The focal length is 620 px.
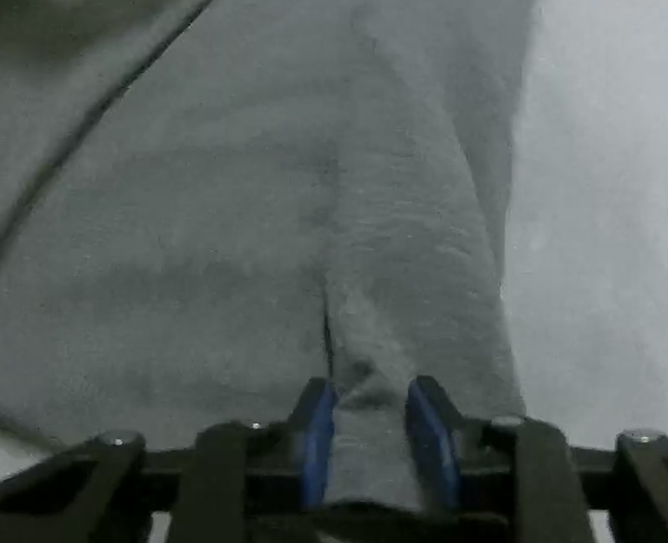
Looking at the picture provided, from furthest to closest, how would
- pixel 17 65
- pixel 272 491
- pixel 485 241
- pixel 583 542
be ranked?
pixel 17 65 > pixel 485 241 > pixel 272 491 > pixel 583 542

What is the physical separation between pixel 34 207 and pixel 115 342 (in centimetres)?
5.8

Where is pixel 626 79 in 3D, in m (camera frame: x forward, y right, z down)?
(0.309, 0.162, -0.107)

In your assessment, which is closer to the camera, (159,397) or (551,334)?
(159,397)

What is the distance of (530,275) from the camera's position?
21.2 cm

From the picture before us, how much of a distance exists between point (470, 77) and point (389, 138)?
69 millimetres

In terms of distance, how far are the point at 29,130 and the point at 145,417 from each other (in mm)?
114

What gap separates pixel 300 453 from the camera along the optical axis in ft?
0.30

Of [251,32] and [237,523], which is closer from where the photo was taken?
[237,523]

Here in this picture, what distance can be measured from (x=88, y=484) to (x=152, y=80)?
0.612ft

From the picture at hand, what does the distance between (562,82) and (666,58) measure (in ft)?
0.38

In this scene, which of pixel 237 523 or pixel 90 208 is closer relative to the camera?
pixel 237 523

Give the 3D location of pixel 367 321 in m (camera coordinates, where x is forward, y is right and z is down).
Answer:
(0.164, 0.009, 0.013)

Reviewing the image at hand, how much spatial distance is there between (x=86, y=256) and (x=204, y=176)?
0.05m

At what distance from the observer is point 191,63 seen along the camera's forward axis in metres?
0.24

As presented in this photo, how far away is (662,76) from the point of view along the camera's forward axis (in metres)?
0.32

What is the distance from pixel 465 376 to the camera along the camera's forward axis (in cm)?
15.6

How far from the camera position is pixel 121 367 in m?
0.16

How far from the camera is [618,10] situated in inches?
14.36

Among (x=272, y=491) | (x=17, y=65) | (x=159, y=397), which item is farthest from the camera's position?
(x=17, y=65)

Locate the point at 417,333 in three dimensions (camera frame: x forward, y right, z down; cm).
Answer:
(16.2, 2.2, 1.6)

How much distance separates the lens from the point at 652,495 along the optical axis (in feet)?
0.22

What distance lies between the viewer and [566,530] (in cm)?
6.3
